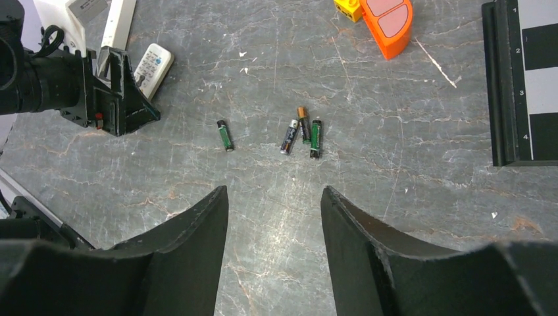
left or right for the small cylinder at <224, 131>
The small cylinder at <224, 131>? left.
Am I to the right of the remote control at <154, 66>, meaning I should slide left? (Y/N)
Y
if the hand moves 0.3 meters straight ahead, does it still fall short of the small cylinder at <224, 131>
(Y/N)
N
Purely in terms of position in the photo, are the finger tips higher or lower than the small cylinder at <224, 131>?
In the photo, the finger tips appear lower than the small cylinder at <224, 131>.
